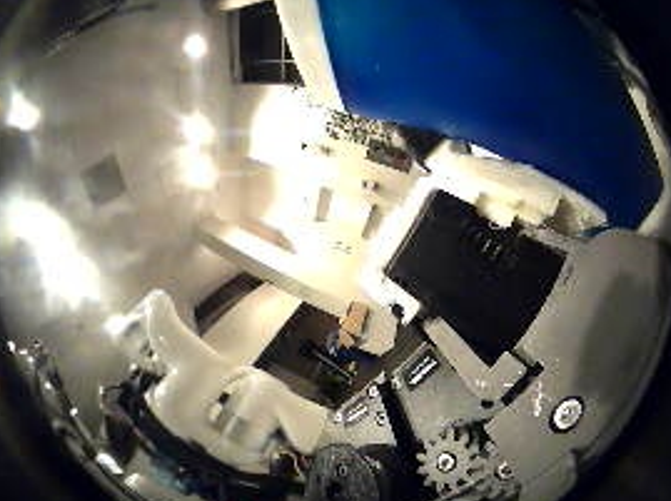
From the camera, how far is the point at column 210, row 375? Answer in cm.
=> about 24.4cm
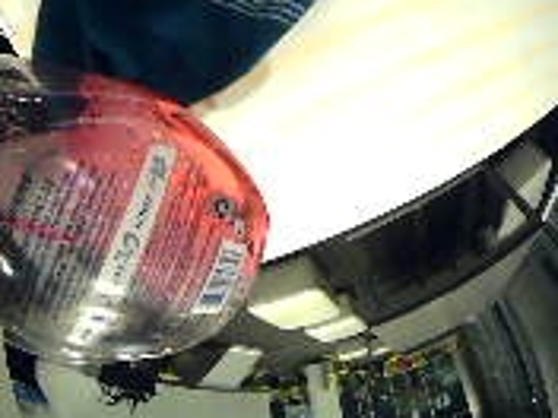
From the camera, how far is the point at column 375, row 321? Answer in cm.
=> about 94.1cm
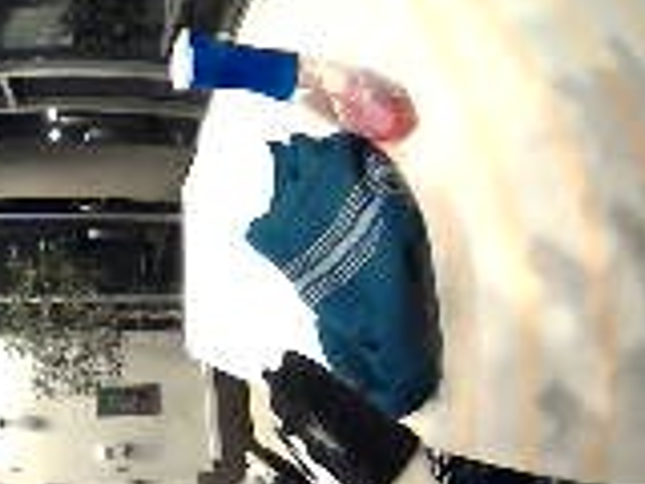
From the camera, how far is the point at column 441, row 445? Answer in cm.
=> about 27.6cm
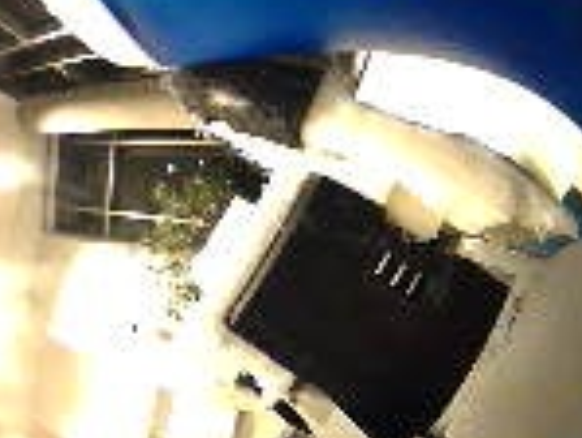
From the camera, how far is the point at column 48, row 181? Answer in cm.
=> about 320.4cm
